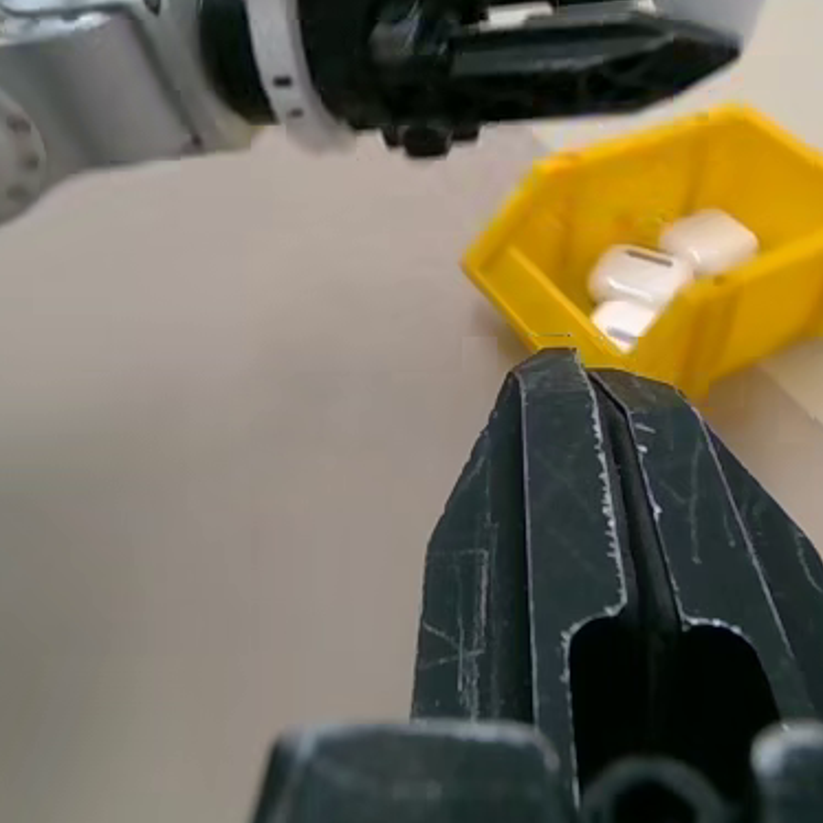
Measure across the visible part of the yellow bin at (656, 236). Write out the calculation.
Real span ~ 14.7 cm
Edges: (541, 162), (809, 336)
Apparent span = sqrt((809 - 541)**2 + (336 - 162)**2) = 320 px
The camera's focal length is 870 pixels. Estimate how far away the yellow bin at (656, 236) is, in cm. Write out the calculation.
Depth = focal length * real span / apparent span = 870 * 14.7 / 320 = 40.0 cm
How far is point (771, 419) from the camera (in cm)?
38.3
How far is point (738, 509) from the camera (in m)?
0.067
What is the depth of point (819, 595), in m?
0.063
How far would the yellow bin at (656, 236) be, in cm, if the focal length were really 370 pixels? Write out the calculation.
Depth = focal length * real span / apparent span = 370 * 14.7 / 320 = 17.0 cm
